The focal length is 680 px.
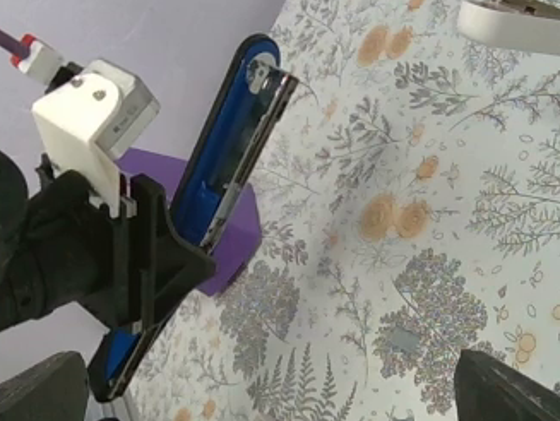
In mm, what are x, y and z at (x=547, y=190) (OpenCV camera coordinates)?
(152, -11, 387)

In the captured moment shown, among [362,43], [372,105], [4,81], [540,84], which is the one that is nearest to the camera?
[540,84]

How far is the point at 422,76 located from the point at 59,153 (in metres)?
0.29

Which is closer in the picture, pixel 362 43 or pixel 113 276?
pixel 113 276

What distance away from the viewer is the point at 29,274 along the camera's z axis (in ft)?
1.15

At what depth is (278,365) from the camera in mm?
548

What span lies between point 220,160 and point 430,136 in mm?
155

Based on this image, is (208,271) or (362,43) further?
(362,43)

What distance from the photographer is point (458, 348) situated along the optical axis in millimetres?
396

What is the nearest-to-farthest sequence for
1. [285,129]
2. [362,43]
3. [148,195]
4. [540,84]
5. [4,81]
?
1. [148,195]
2. [540,84]
3. [362,43]
4. [285,129]
5. [4,81]

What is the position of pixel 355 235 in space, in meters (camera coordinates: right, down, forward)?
(0.059, 0.020, 0.527)

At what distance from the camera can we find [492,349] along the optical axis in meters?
0.37

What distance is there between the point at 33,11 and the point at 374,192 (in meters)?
0.47

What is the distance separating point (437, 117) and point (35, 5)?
493 mm

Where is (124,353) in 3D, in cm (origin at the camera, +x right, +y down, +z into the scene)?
(-11.1, 10.2, 46.9)

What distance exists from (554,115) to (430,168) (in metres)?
0.10

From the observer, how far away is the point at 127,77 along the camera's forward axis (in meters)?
0.35

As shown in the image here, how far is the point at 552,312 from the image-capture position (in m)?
0.35

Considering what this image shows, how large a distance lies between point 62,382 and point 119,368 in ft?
1.19

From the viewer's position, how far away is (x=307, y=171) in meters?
0.63

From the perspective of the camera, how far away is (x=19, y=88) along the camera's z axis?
2.563ft

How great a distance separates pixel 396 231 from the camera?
48.6 cm

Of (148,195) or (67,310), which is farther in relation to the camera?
(67,310)
